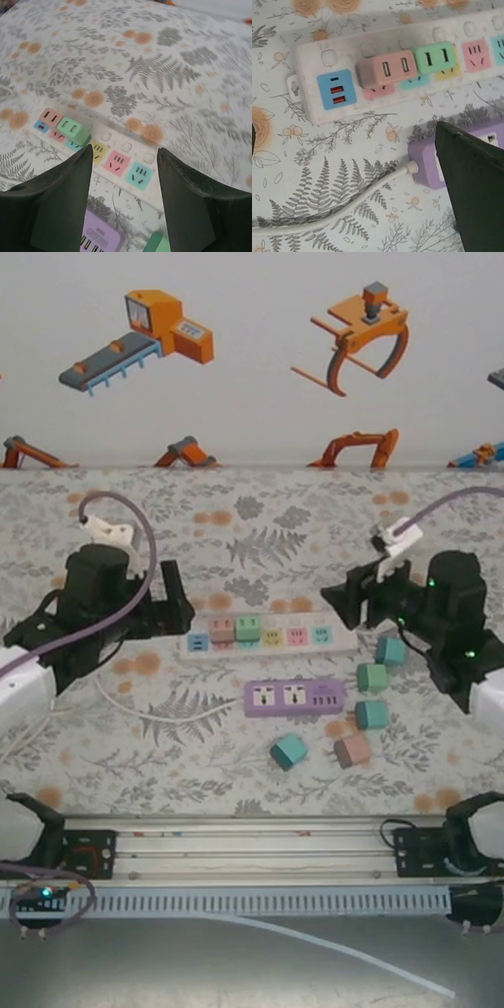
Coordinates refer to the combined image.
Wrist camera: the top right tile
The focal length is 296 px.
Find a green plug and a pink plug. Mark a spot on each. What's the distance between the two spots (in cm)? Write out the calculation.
Green plug: pixel (435, 58), depth ≈ 26.3 cm
Pink plug: pixel (386, 69), depth ≈ 25.2 cm
Difference across the image ≈ 4.6 cm
Depth difference = 26.3 - 25.2 = 1.1 cm
Distance = sqrt(difference across the image^2 + depth difference^2) = sqrt(4.6^2 + 1.1^2) = 4.7 cm
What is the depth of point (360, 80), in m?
0.290
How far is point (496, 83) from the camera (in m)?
0.375
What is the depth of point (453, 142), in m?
0.123
